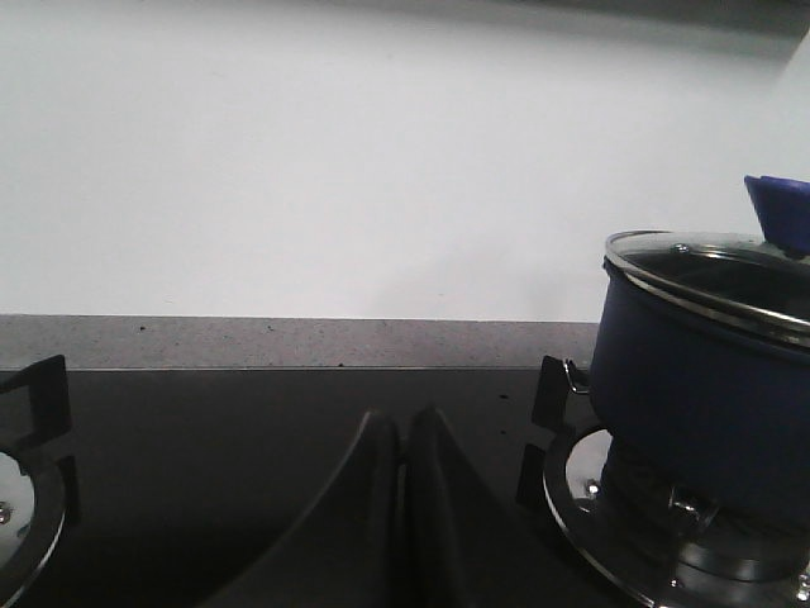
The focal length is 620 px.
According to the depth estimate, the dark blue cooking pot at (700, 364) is 26.0 centimetres from the camera.
